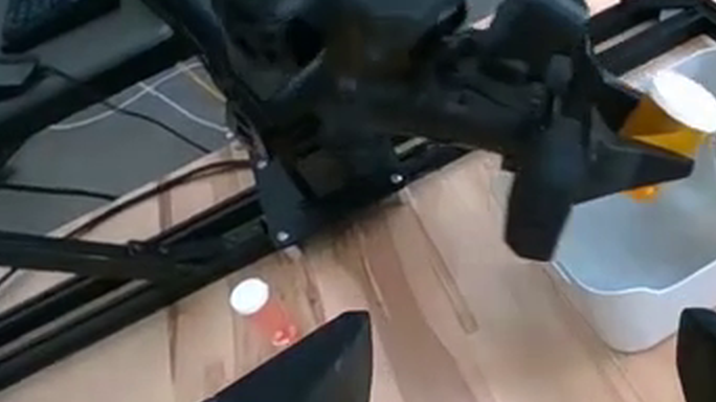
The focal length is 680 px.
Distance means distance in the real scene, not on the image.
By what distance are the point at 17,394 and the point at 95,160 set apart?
6.713 feet

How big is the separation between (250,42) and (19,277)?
42.8 cm

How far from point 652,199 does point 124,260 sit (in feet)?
1.360

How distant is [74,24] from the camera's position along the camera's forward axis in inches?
37.05

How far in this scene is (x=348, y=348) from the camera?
91mm

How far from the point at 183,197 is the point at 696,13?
51.7cm

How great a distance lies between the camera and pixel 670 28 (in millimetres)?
577

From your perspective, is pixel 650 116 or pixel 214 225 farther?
pixel 214 225

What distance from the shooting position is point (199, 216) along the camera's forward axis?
0.642 metres

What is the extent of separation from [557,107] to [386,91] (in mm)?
94

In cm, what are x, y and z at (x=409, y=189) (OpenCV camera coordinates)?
(4.6, -1.0, 59.2)

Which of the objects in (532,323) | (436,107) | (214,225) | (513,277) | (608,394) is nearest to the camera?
(436,107)

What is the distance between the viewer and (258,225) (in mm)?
605

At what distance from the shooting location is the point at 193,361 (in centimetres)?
55.4

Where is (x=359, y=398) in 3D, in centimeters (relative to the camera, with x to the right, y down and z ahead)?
(0.0, 2.8, 9.6)

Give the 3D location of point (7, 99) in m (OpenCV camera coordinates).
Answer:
(-0.400, -0.117, 0.861)

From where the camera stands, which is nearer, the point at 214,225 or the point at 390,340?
the point at 390,340

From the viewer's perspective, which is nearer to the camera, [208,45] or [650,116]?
[650,116]

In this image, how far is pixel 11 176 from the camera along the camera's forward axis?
8.786 ft

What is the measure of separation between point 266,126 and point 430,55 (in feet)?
0.645

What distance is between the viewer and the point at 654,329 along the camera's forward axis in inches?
15.18

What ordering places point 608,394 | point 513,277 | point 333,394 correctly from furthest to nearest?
point 513,277
point 608,394
point 333,394

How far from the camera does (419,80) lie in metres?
0.366
